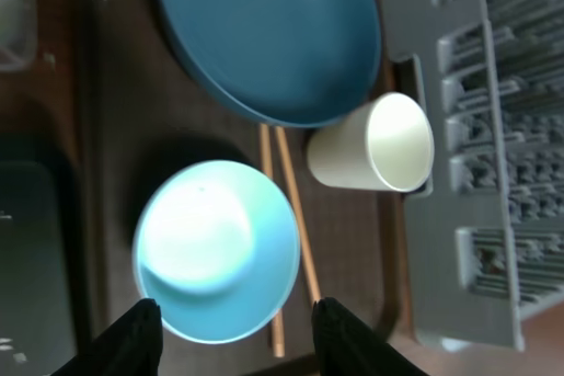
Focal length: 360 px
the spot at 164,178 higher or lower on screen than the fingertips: higher
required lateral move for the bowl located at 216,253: left
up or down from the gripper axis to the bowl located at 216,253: down
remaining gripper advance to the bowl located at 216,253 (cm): 16.0
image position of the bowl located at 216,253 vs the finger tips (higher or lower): higher
